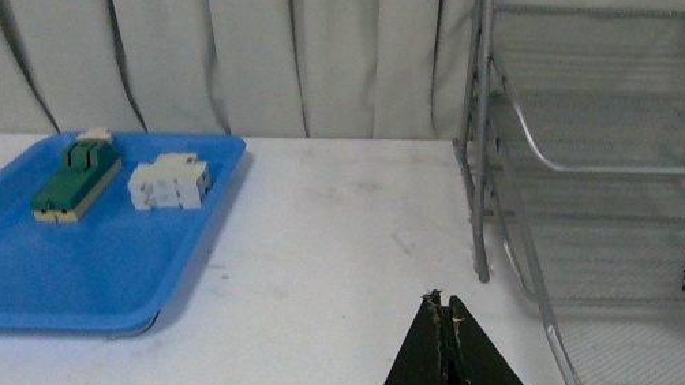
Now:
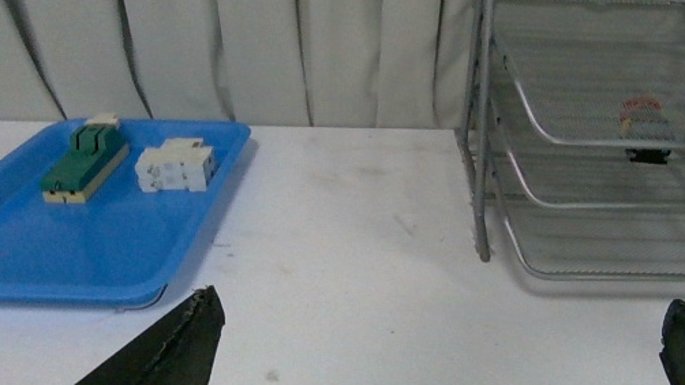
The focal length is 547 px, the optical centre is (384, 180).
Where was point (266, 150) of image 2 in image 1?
[262, 164]
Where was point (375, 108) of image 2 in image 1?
[373, 119]
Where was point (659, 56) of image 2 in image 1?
[661, 67]
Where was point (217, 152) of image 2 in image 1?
[212, 167]
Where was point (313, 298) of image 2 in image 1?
[309, 323]
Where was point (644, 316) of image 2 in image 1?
[647, 342]
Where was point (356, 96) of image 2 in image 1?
[353, 107]
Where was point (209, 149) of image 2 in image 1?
[203, 165]
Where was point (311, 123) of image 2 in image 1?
[308, 135]
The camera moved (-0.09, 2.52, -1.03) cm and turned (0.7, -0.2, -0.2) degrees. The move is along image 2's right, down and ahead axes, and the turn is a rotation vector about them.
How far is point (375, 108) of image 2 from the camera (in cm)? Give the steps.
In image 1: (373, 119)
Lens distortion: small
Corrected for the turn = (373, 119) rotated by (-0.7, 0.2, 0.2) degrees = (375, 126)
Shift in y = 126 - 108 = 18 px
Pixels from centre = 126 - 180 = -54 px
Depth = (focal length × move down - pixels from centre × move ahead) / shift = (547 × 2.52 - (-54) × (-1.03)) / 18 = (1378.44 - 55.62) / 18 = 1322.82 / 18 = 73.5 cm
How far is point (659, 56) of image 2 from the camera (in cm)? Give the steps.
In image 1: (661, 67)
Lens distortion: small
Corrected for the turn = (661, 67) rotated by (-0.7, 0.2, 0.2) degrees = (663, 75)
Shift in y = 75 - 56 = 19 px
Pixels from centre = 75 - 180 = -105 px
Depth = (focal length × move down - pixels from centre × move ahead) / shift = (547 × 2.52 - (-105) × (-1.03)) / 19 = (1378.44 - 108.15) / 19 = 1270.29 / 19 = 66.9 cm
